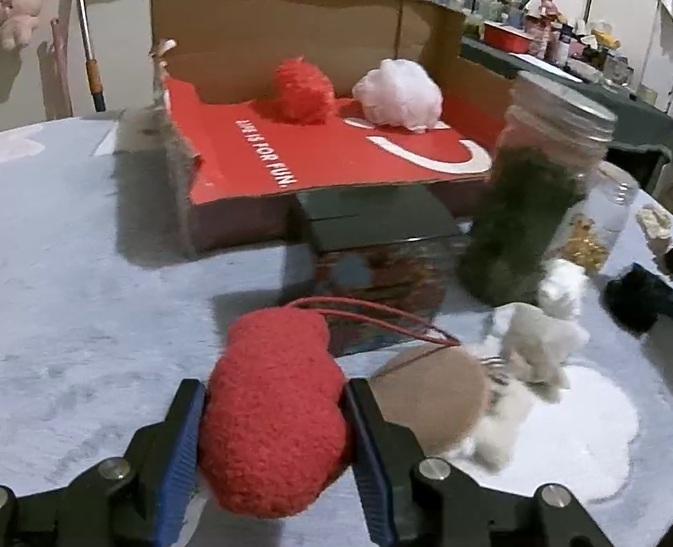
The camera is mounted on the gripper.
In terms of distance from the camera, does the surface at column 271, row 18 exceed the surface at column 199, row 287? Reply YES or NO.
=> YES
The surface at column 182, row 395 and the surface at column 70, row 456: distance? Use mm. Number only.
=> 78
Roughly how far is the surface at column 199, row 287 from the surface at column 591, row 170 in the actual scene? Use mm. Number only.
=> 213
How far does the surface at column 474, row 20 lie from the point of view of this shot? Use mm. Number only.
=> 1167
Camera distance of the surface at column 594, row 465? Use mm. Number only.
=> 162
